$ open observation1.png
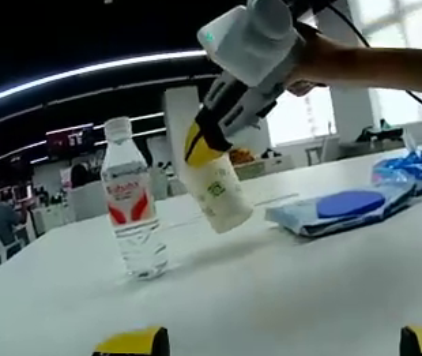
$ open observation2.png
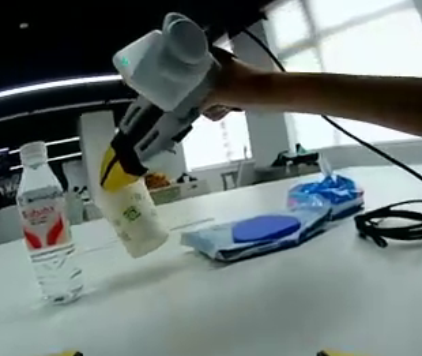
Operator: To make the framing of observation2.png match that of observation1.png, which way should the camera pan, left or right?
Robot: left
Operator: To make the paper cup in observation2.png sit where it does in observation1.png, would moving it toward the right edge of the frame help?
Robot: yes
